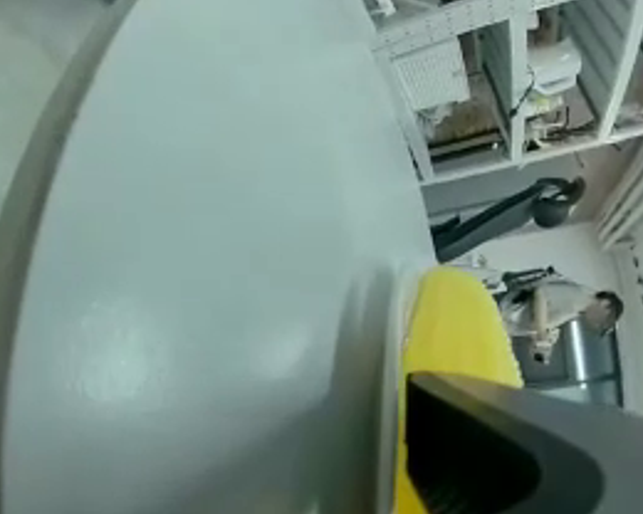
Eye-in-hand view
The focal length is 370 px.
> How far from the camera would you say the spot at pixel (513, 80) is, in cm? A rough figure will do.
about 113 cm
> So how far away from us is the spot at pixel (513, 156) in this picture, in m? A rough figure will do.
about 1.59 m
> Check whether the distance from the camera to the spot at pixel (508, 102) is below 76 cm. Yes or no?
no
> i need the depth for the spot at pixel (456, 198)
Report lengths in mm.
about 2494 mm
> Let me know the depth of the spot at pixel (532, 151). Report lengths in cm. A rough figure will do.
about 161 cm
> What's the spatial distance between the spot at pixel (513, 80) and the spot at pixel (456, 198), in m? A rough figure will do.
about 1.40 m
